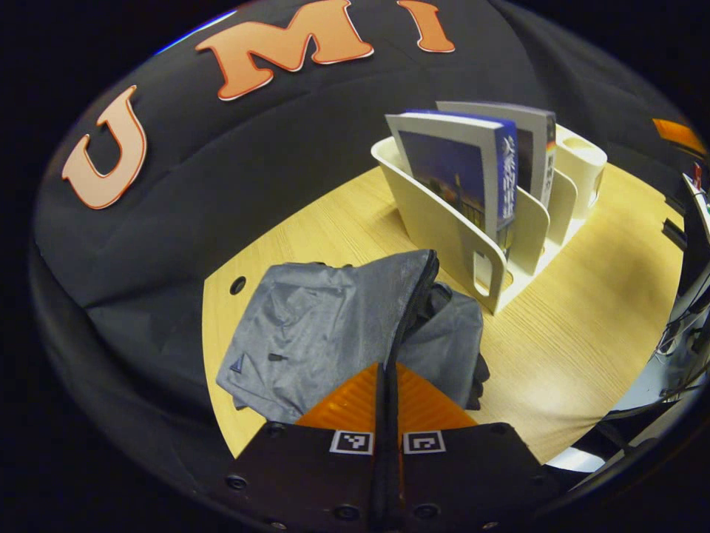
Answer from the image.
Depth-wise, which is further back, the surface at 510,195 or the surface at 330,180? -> surface at 330,180
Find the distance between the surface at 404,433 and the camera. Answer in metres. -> 0.064
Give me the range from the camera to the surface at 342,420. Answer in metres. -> 0.080
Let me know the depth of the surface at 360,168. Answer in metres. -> 0.630
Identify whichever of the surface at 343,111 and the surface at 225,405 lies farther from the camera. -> surface at 343,111
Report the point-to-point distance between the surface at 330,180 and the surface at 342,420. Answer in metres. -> 0.640
